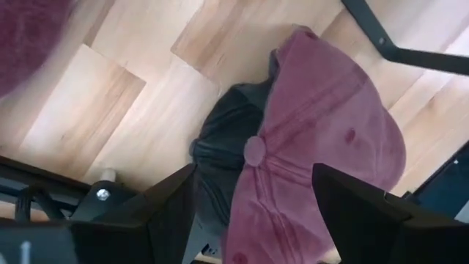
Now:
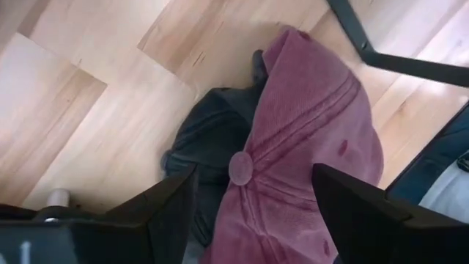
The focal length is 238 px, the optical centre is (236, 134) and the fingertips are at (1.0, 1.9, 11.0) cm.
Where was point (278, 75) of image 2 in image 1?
[286, 69]
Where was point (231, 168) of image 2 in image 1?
[246, 151]
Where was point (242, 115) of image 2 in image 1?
[260, 107]
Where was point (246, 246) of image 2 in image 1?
[259, 222]
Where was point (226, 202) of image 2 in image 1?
[241, 182]
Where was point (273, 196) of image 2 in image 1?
[283, 175]
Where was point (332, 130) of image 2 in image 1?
[336, 118]
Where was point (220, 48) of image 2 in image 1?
[240, 49]
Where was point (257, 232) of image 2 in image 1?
[269, 209]
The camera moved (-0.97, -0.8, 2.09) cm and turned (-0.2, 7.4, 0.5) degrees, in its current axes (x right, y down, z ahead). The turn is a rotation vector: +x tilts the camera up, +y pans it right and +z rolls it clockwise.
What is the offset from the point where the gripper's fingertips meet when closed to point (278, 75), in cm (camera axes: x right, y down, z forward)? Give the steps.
Same point in image 1: (286, 69)
Lens distortion: small
Corrected for the turn = (286, 69) rotated by (0.2, -7.4, -0.5) degrees = (254, 69)
Parallax in x = 254 - 278 = -24 px
Pixels from centre = 254 - 236 = 18 px
Depth = (focal length * move right - pixels from centre * move ahead) / parallax = (238 * (-0.97) - 18 * 2.09) / (-24) = (-230.86 - 37.62) / (-24) = -268.48 / (-24) = 11.2 cm
Right of the camera = (x - centre x) * depth / focal length = (278 - 236) * 11.2 / 238 = 2.0 cm
Down from the camera = (y - centre y) * depth / focal length = (75 - 134) * 11.2 / 238 = -2.8 cm
Offset = (right, down, depth) - fingertips = (2.0, -2.8, 11.2) - (1.0, 1.9, 11.0) = (1.0, -4.7, 0.2) cm
Between the fingers? no
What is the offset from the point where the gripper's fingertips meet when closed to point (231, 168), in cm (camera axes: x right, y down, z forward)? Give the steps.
Same point in image 1: (246, 151)
Lens distortion: small
Corrected for the turn = (246, 151) rotated by (0.2, -7.4, -0.5) degrees = (215, 150)
Parallax in y = 150 - 168 = -18 px
Pixels from centre = 150 - 134 = 16 px
Depth = (focal length * move down - pixels from centre * move ahead) / parallax = (238 * (-0.8) - 16 * 2.09) / (-18) = (-190.4 - 33.44) / (-18) = -223.84 / (-18) = 12.4 cm
Right of the camera = (x - centre x) * depth / focal length = (231 - 236) * 12.4 / 238 = -0.3 cm
Down from the camera = (y - centre y) * depth / focal length = (168 - 134) * 12.4 / 238 = 1.8 cm
Offset = (right, down, depth) - fingertips = (-0.3, 1.8, 12.4) - (1.0, 1.9, 11.0) = (-1.3, -0.1, 1.4) cm
Between the fingers? maybe
